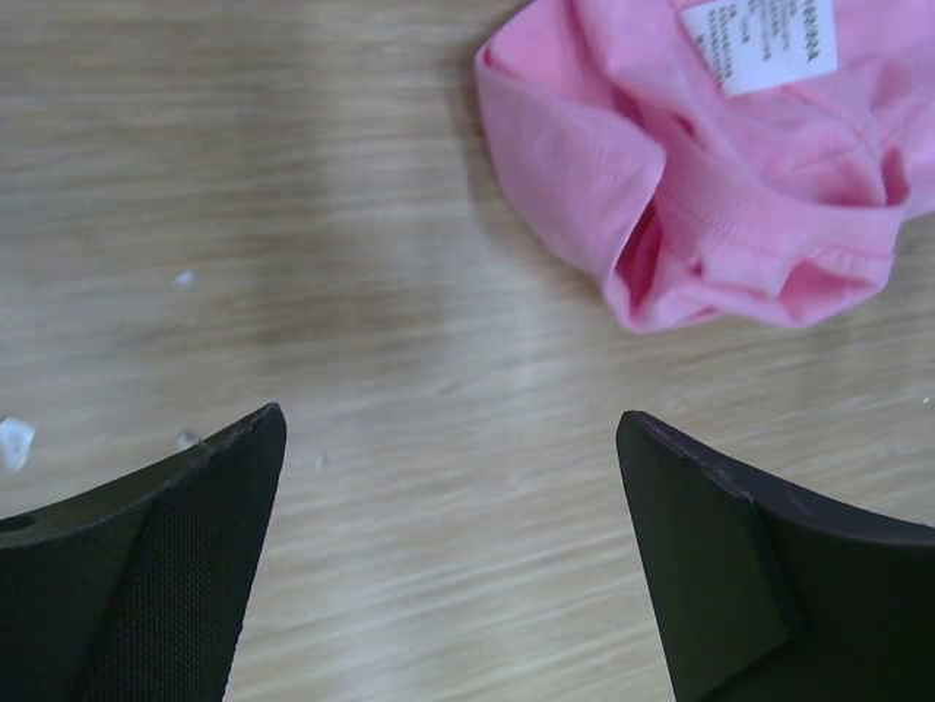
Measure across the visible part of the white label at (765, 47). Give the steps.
Real size ≈ 4.1 cm
Endpoints: (699, 47), (836, 47)
Size in pixels = 836 - 699 = 137 px
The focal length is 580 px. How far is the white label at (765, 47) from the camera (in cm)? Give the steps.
Depth = focal length × real size / size in pixels = 580 × 4.1 / 137 = 17.4 cm
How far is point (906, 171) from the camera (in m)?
0.205
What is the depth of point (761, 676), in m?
0.084
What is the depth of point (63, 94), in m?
0.151
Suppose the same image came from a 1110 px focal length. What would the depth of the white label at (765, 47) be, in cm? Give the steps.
Depth = focal length × real size / size in pixels = 1110 × 4.1 / 137 = 33.2 cm
